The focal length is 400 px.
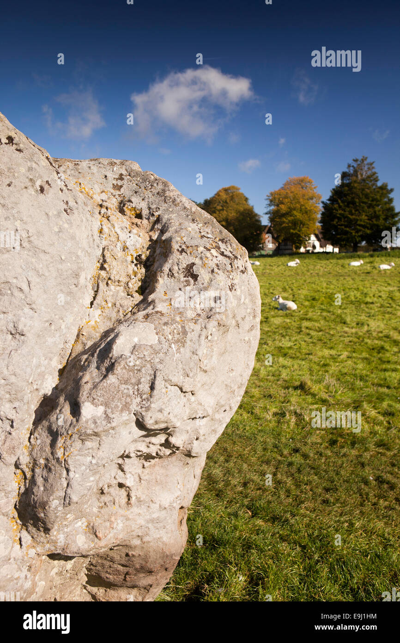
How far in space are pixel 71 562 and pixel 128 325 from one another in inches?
80.5

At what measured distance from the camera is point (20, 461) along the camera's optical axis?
9.35ft

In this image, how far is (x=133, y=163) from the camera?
4.03 metres

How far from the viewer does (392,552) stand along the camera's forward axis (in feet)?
14.8

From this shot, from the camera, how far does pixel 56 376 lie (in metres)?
3.10

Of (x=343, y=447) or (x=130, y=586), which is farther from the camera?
(x=343, y=447)

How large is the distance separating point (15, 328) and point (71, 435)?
2.76 feet

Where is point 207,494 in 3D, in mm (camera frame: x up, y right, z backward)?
(-2443, 101, -5594)

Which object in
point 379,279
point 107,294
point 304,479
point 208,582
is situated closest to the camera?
point 107,294

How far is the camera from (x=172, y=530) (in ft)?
11.6

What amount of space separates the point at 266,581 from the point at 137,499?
1840 mm

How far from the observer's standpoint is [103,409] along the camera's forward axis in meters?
2.69

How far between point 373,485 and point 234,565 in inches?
104

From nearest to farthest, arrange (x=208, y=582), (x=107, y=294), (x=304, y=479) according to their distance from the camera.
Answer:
1. (x=107, y=294)
2. (x=208, y=582)
3. (x=304, y=479)

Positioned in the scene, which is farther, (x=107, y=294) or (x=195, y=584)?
(x=195, y=584)

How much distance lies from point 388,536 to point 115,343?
424cm

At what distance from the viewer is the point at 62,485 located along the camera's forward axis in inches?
108

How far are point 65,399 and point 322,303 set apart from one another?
1486 centimetres

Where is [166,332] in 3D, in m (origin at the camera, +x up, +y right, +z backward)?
(-0.08, -0.25, -2.92)

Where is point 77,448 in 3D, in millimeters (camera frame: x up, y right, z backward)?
(-869, -837, -2705)

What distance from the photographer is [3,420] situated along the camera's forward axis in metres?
2.80
